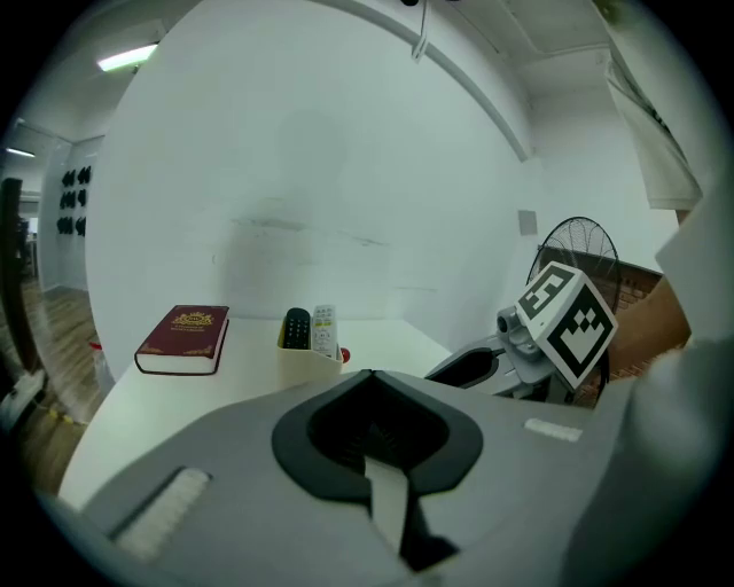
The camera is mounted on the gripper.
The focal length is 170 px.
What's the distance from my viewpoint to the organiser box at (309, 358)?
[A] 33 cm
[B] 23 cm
B
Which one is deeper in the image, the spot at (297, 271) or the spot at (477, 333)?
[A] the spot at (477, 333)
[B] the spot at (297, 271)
A
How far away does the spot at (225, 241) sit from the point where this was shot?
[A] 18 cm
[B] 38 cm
B
